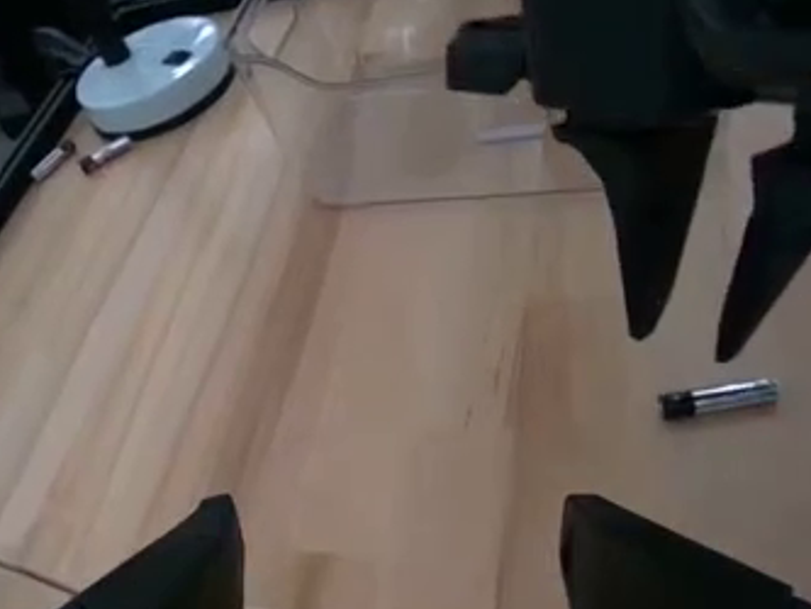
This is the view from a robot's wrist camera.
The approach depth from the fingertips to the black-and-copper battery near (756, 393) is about 19.3 centimetres.
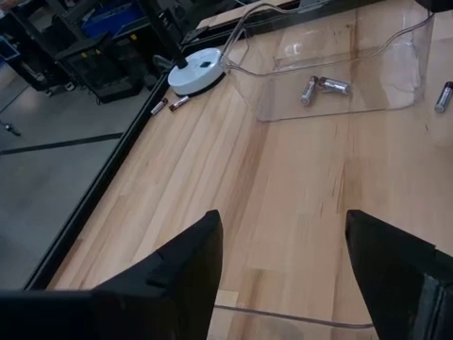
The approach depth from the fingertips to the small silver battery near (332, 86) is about 28.8 centimetres.
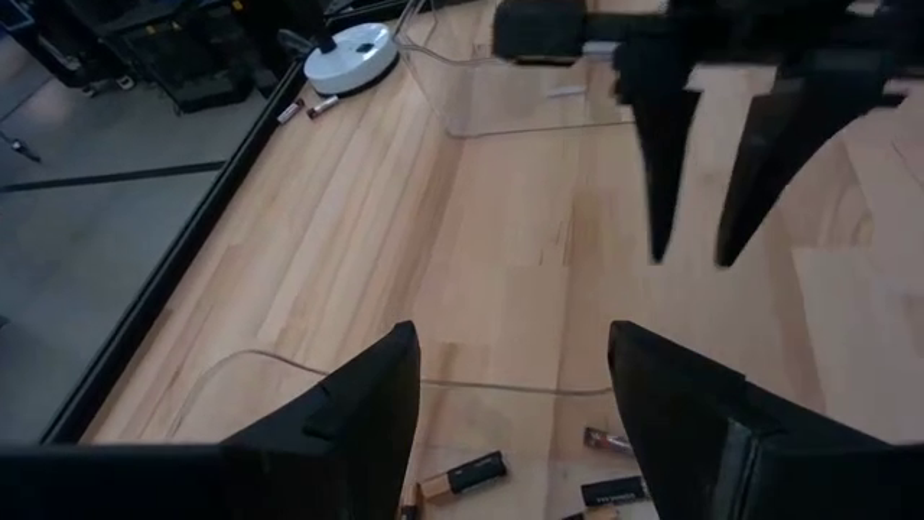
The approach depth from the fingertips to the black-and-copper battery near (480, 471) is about 10.8 centimetres.
